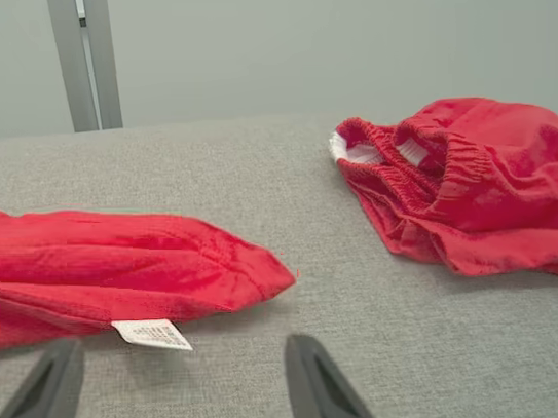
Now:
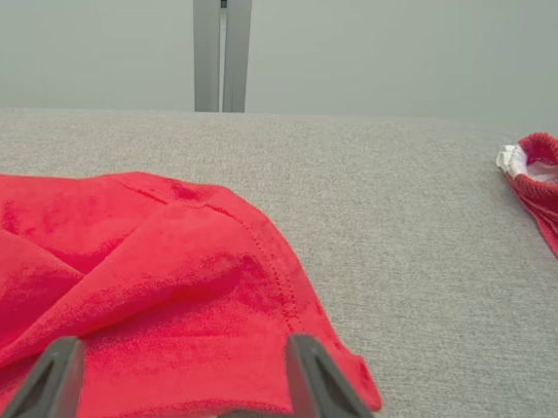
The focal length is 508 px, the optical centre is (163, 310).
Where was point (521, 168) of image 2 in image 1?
[341, 153]
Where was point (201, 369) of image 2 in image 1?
hidden
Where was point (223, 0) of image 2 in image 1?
[82, 19]
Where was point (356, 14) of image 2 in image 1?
[209, 22]
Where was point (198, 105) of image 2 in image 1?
[76, 124]
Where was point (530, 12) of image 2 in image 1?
[366, 2]
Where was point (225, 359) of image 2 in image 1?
hidden
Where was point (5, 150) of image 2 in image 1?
out of view
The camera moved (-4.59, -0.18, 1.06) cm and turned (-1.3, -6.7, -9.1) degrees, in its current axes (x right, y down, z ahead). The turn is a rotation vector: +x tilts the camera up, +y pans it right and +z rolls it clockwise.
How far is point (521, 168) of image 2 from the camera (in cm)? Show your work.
In image 1: (341, 153)
Lens distortion: too large to triangulate
Estimated depth ≈ 29.3 cm
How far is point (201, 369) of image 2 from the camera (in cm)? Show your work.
In image 1: hidden, so can't triangulate
Estimated depth ≈ 20.4 cm
